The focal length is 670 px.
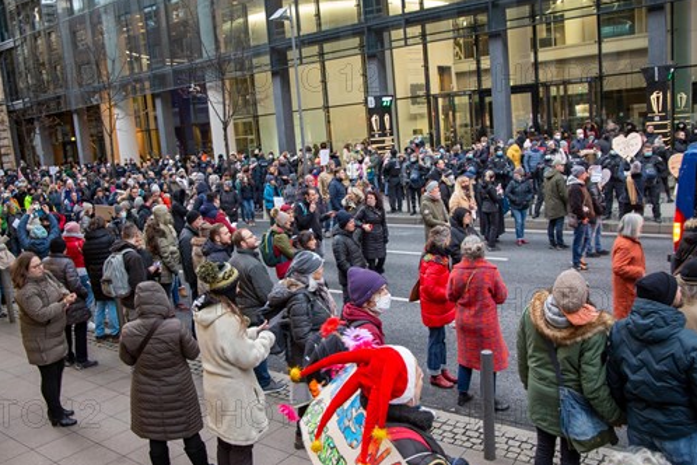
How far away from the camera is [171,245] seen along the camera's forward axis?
10088 mm

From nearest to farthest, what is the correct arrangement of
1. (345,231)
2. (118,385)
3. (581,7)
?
(118,385)
(345,231)
(581,7)

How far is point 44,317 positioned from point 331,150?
26.7 m

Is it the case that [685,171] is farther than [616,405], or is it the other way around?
[685,171]

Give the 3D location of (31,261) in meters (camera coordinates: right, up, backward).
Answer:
(-3.13, -0.28, -6.51)

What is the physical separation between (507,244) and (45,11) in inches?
1635

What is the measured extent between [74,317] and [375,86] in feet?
76.4

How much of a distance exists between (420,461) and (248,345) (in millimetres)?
2176

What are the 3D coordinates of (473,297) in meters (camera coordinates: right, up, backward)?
(1.17, -0.61, -6.31)

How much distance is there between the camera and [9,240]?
13532 millimetres

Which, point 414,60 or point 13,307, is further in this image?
point 414,60

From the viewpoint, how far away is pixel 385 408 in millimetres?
2899

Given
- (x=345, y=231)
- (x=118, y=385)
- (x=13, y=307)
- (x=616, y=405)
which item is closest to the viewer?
(x=616, y=405)

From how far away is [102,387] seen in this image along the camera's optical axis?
788 centimetres

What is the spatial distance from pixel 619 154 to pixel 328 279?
24.2 ft

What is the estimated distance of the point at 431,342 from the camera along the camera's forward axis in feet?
23.3

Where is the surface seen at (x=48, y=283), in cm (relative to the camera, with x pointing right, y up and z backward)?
(-308, -52, -676)

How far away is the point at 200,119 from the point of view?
40.0m

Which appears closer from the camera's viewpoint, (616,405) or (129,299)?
(616,405)

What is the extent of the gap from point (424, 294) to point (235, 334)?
2760 millimetres

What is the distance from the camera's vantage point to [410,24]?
2832 centimetres

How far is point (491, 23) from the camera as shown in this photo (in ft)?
84.7

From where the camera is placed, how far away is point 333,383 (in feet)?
11.2
